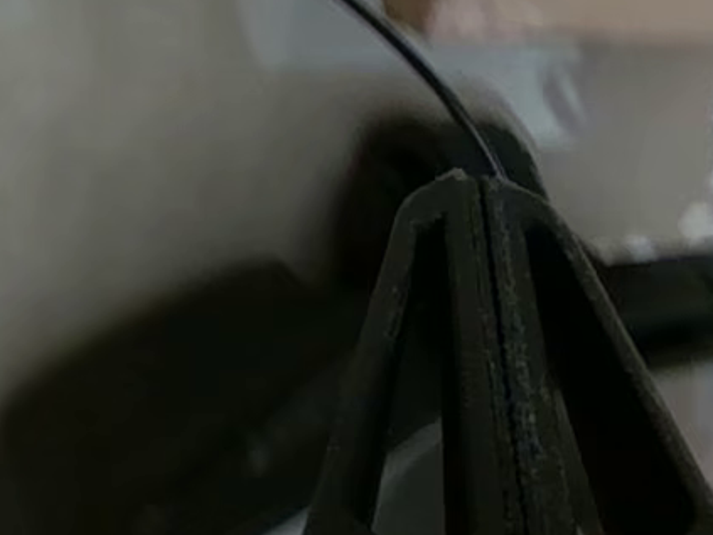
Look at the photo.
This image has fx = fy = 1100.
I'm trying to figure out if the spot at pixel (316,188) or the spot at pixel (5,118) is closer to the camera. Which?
Pretty sure it's the spot at pixel (5,118).
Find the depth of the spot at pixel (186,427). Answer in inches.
The depth is 20.2 inches.
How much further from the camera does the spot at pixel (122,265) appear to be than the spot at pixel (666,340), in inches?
The spot at pixel (122,265) is farther by 5.3 inches.
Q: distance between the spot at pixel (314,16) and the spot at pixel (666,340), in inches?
My estimate is 9.9 inches.
